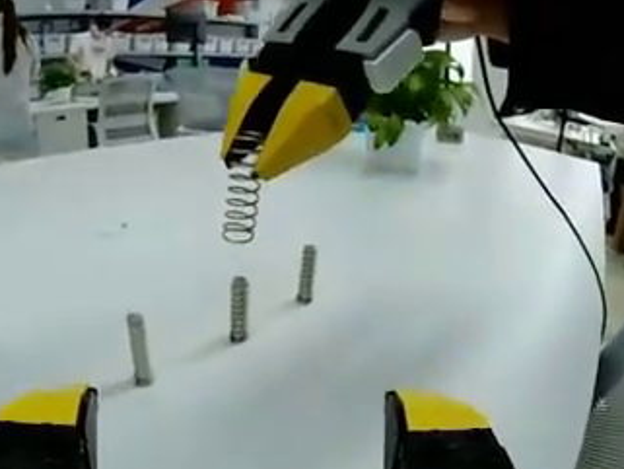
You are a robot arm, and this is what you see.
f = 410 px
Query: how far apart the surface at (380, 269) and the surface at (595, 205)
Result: ~74.6 centimetres
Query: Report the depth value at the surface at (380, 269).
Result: ~48.3 centimetres
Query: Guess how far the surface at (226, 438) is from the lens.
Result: ~23.5 centimetres
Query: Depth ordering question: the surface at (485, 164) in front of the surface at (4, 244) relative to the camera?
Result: no
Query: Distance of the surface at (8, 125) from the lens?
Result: ~104.7 centimetres
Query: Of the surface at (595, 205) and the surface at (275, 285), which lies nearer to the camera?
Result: the surface at (275, 285)
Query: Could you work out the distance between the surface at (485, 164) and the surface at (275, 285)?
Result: ~99.2 centimetres
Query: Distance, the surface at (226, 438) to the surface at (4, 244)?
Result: ~42.1 centimetres
